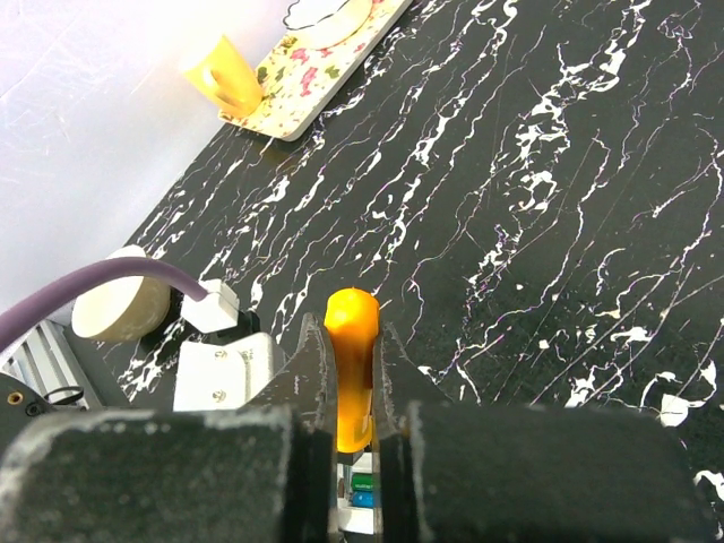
Query: How far is the spot at [115, 132] located from the spot at [194, 356], in cm? No need to be exact. Number only.
Result: 59
Query: Where along the depth axis is the spot at [204, 24], counting from the camera, in cm? No need to be exact. Number only.
Result: 67
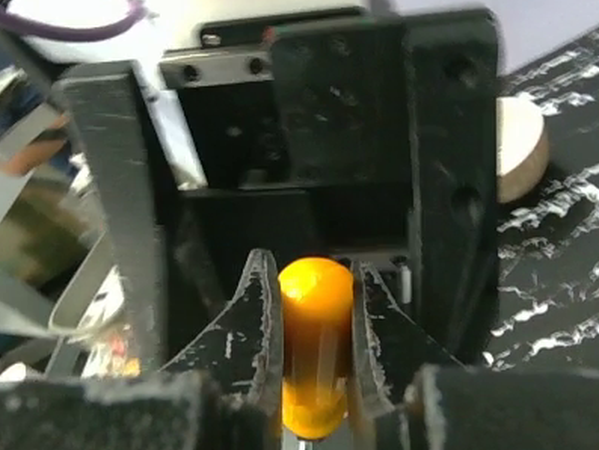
Query: How far is the spot at [358, 98] located from the spot at [433, 183], in cm? No need to be exact. Number only.
Result: 3
Query: Where along the depth axis is the spot at [536, 183], counting from the camera, in cm? No need to be exact. Number only.
Result: 57
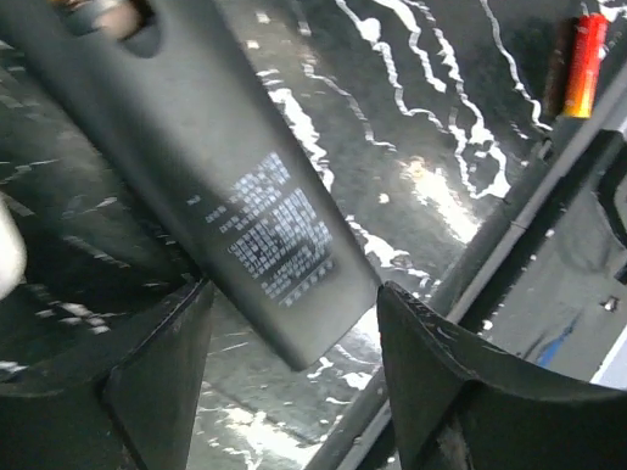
Query: How far is the spot at [342, 127] located from the spot at [216, 294], in cm? No need to be exact. Number only.
Result: 7
Query: Where along the depth axis is the spot at [216, 294], counting from the camera, in cm? No need to be exact. Number only.
Result: 15
